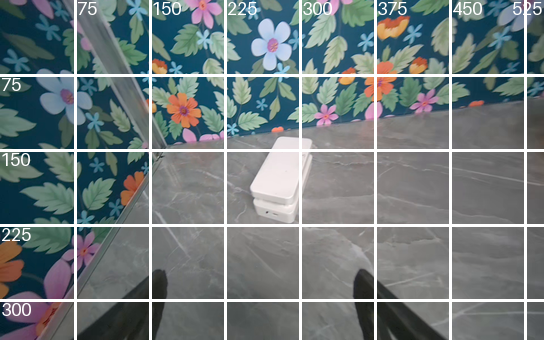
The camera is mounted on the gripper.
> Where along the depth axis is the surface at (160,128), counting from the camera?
~53.6 cm.
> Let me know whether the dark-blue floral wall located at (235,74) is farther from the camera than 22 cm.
Yes.
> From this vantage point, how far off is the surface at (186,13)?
~38.6 cm.
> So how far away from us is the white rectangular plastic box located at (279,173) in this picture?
~29.2 cm.
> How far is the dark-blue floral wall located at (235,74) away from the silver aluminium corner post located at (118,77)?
~27.3 cm.
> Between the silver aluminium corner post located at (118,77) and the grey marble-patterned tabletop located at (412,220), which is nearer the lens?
The grey marble-patterned tabletop.
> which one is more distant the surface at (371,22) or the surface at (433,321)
The surface at (371,22).
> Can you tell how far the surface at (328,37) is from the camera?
~40.9 cm.
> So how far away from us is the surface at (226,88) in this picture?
~47.2 cm.
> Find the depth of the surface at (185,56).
~43.2 cm.
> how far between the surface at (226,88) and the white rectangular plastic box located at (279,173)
~29.0 cm.
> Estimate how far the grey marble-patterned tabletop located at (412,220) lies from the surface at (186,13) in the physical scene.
~52.9 cm.
